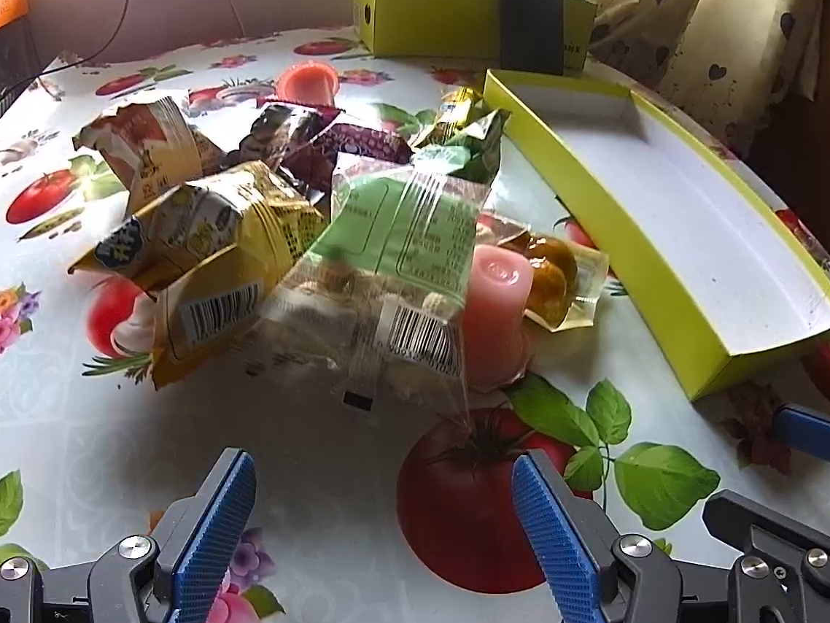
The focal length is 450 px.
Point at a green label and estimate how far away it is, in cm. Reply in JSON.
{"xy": [401, 227], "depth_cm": 13.1}
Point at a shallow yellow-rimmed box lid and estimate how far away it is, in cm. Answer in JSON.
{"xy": [725, 287], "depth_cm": 20.3}
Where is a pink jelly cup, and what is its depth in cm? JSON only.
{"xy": [308, 83], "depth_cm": 27.5}
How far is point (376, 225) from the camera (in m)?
0.13
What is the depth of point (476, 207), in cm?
13.6
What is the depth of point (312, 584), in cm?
12.1
